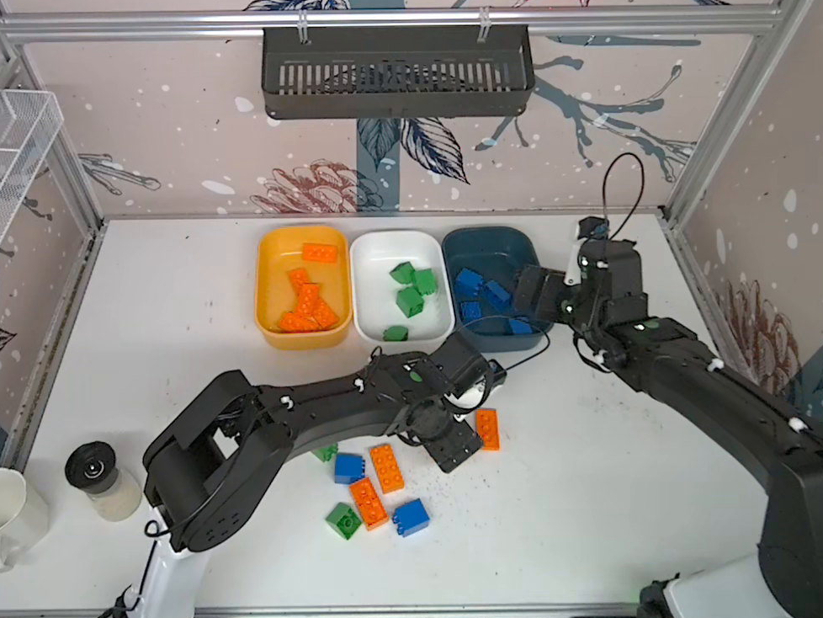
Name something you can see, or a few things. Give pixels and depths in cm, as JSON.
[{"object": "orange lego brick in bin", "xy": [312, 252], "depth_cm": 115.5}, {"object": "blue square lego brick", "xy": [466, 279], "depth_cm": 109.3}, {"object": "blue lego brick in pile", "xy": [345, 463], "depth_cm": 89.5}, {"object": "orange lego brick", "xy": [299, 319], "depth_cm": 106.3}, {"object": "green lego brick", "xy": [426, 279], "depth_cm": 109.6}, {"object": "orange lego brick studs up", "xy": [386, 465], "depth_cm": 88.5}]
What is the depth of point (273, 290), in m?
1.129
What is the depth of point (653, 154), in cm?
117.7
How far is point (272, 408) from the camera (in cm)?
52.8
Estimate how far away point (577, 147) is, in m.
1.173
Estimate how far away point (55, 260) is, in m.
1.179
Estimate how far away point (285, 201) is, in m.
1.253
